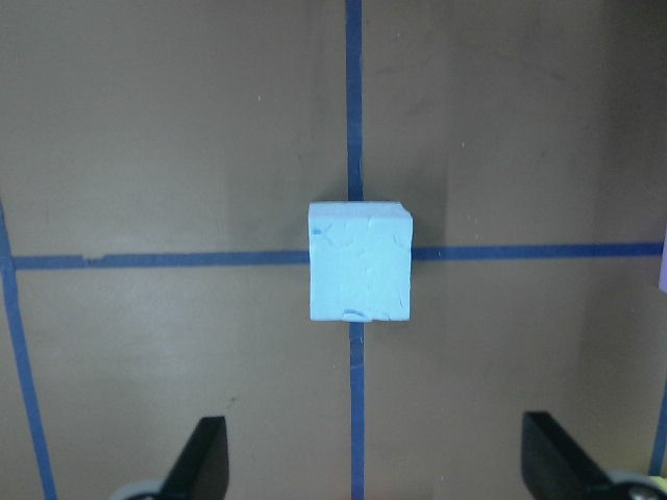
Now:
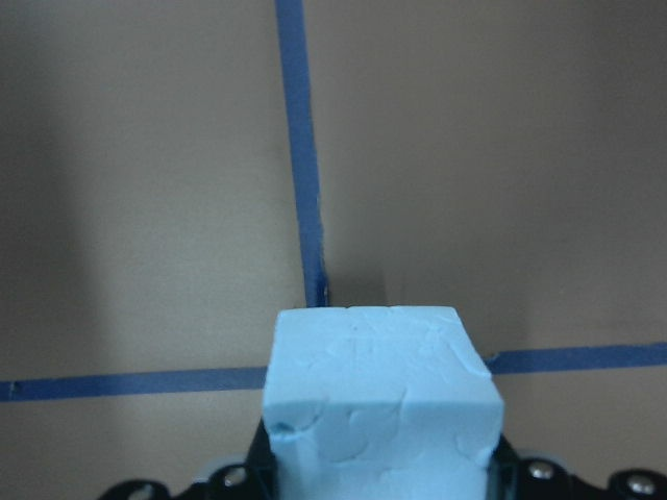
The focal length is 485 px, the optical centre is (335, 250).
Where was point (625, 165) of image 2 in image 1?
[164, 150]
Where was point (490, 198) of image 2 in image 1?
[91, 164]
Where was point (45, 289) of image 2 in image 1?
out of view
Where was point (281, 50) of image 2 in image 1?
out of view
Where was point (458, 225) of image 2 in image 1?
[74, 179]
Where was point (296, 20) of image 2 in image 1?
out of view
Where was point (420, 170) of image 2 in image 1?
[49, 145]
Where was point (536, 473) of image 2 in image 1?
on the gripper
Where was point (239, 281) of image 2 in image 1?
out of view
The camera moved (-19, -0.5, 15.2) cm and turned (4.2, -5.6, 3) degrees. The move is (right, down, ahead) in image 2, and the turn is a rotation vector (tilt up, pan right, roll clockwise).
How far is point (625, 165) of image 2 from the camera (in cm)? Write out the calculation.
In image 1: (164, 150)
Lens distortion: small
Without the rotation = (164, 150) rotated by (-4.2, 5.6, -3) degrees = (213, 196)
Disparity in x = 213 - 625 = -412 px
Pixels from centre = 213 - 335 = -122 px
Depth = (focal length × move right - pixels from centre × move ahead) / disparity = (485 × (-19) - (-122) × 15.2) / (-412) = (-9215 - (-1854.4)) / (-412) = -7360.6 / (-412) = 17.9 cm
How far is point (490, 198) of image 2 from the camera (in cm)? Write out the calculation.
In image 1: (91, 164)
Lens distortion: small
Without the rotation = (91, 164) rotated by (-4.2, 5.6, -3) degrees = (147, 214)
Disparity in x = 147 - 490 = -343 px
Pixels from centre = 147 - 335 = -188 px
Depth = (focal length × move right - pixels from centre × move ahead) / disparity = (485 × (-19) - (-188) × 15.2) / (-343) = (-9215 - (-2857.6)) / (-343) = -6357.4 / (-343) = 18.5 cm
